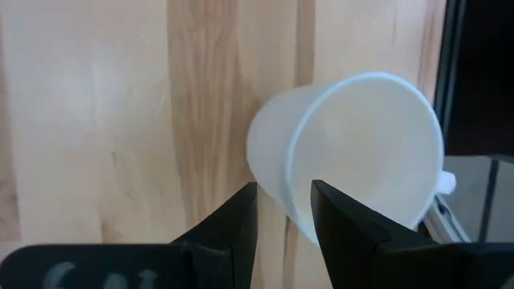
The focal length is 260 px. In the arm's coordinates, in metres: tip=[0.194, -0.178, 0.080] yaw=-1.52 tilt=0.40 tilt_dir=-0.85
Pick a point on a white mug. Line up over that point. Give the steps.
White mug: pixel (311, 144)
Spot straight below the gripper: (235, 161)
Error right in the image: about 0.059 m
Error up in the image: about 0.011 m
Image right, in the arm's axes = (cos(yaw), sin(yaw)) = (cos(-1.52), sin(-1.52)) = (0.051, -0.999)
Image up, in the arm's axes = (-sin(yaw), cos(yaw)) = (0.999, 0.051)
Move = error right * image right + error up * image up = 0.059 * (0.051, -0.999) + 0.011 * (0.999, 0.051) = (0.014, -0.058) m
Goal = tip + move = (0.194, -0.178) + (0.014, -0.058) = (0.208, -0.236) m
Length of the move = sqrt(0.014^2 + (-0.058)^2) = 0.060 m
Lined up to begin with (within 0.02 m)? 0.060 >= 0.02, so no
